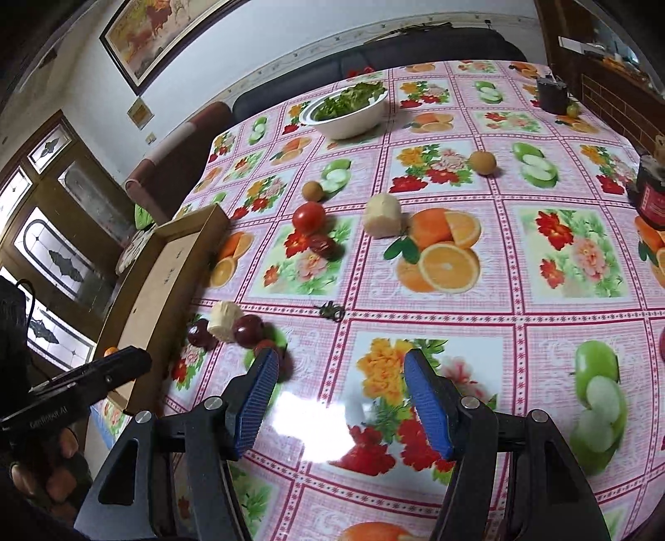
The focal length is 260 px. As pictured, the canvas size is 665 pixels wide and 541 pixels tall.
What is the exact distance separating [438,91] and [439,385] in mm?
488

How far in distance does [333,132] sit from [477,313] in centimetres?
32.4

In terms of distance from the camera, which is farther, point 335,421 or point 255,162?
point 255,162

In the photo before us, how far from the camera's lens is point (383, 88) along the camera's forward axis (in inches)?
11.89

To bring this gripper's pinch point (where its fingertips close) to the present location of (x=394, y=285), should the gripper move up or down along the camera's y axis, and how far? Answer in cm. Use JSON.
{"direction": "up", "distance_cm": 3.7}

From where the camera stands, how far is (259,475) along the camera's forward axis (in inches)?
5.41

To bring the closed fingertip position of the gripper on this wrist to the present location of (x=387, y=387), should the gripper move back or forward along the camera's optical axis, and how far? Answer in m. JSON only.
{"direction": "forward", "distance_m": 0.019}

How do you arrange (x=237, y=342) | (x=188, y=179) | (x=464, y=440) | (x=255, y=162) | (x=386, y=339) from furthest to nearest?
(x=188, y=179), (x=255, y=162), (x=237, y=342), (x=386, y=339), (x=464, y=440)

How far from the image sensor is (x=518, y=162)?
0.675ft

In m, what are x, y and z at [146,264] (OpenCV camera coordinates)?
(-0.366, -0.042, 0.383)

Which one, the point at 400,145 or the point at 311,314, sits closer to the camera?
the point at 311,314

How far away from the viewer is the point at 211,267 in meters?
0.30

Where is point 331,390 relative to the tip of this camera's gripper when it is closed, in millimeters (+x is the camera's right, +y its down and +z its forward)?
(-7, 33, 32)

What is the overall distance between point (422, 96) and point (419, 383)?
1.553ft

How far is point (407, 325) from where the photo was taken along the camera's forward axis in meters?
0.17

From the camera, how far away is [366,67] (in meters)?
0.97

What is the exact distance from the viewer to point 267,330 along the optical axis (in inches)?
8.30

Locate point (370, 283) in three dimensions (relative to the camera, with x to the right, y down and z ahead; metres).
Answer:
(0.024, -0.002, 0.198)

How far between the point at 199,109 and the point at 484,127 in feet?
7.31

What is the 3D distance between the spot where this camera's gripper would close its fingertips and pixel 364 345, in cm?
4.5

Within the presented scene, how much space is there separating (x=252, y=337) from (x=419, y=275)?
0.450 feet

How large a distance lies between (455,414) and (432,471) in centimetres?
7.3

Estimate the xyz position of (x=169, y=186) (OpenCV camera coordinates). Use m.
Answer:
(-0.988, -0.581, 1.162)

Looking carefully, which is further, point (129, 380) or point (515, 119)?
point (515, 119)

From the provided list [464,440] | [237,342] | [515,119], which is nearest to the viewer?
[464,440]

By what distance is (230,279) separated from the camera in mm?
273

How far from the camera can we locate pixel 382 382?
152mm
